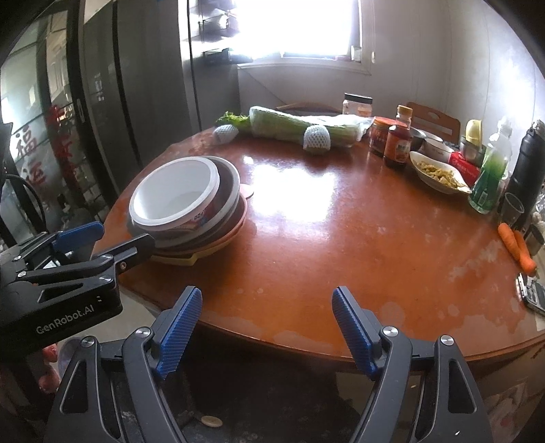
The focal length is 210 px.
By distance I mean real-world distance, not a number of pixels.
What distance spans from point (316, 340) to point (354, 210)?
20.7 cm

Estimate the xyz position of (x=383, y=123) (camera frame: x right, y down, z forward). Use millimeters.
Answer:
(275, -247, 433)

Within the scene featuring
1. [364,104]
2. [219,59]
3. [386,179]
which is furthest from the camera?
[219,59]

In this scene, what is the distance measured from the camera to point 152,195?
0.233 meters

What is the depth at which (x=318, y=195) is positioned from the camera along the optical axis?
0.336 meters

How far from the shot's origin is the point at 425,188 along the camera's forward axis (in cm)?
36.6

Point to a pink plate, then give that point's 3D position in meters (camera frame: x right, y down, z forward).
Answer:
[238, 221], at (-0.036, 0.000, 0.224)

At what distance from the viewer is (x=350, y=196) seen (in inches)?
13.15

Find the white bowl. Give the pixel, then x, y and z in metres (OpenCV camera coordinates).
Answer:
(173, 197), at (-0.129, -0.033, 0.257)

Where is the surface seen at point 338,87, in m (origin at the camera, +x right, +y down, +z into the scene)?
(0.445, -0.911, 1.177)

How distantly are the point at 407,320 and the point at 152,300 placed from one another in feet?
0.893

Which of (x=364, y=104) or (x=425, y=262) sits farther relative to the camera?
(x=364, y=104)

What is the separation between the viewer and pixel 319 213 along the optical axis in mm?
300

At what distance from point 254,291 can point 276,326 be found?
1.76 inches

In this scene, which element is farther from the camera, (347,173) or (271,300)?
(347,173)

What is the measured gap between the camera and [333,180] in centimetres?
37.5

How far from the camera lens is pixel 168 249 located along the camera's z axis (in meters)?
0.188

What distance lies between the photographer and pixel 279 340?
0.166 meters

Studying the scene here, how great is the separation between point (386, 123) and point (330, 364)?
20.19 inches

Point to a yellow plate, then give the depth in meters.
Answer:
[184, 260], 0.201 meters
